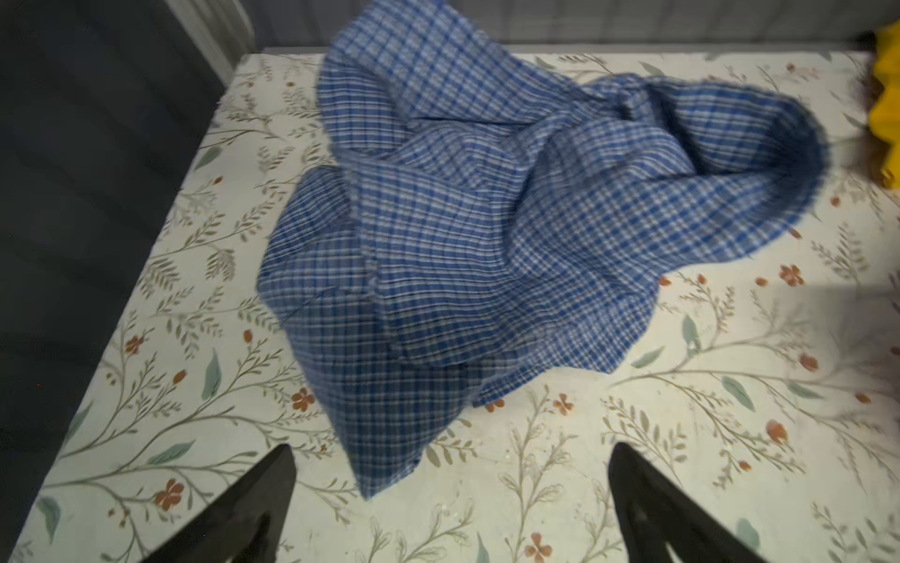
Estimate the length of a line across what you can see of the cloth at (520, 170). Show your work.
Actual span ~ 25.3 cm
Edge pixels: (266, 303), (688, 83)
Apparent span = sqrt((688 - 266)**2 + (303 - 83)**2) = 476 px
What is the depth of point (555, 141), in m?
0.190
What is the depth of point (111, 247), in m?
0.271
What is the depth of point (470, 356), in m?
0.150
